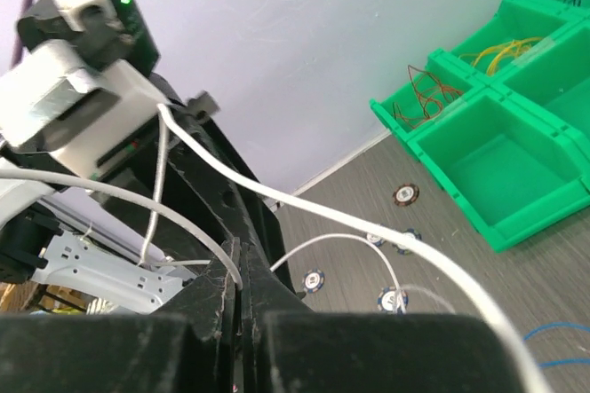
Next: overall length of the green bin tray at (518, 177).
0.183 metres
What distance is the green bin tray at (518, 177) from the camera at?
0.480 metres
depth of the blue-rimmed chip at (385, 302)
0.508 metres
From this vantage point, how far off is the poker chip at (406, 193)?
0.584 metres
